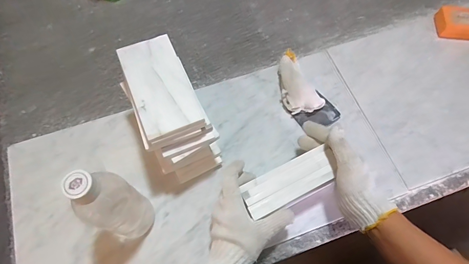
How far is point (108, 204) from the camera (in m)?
0.371
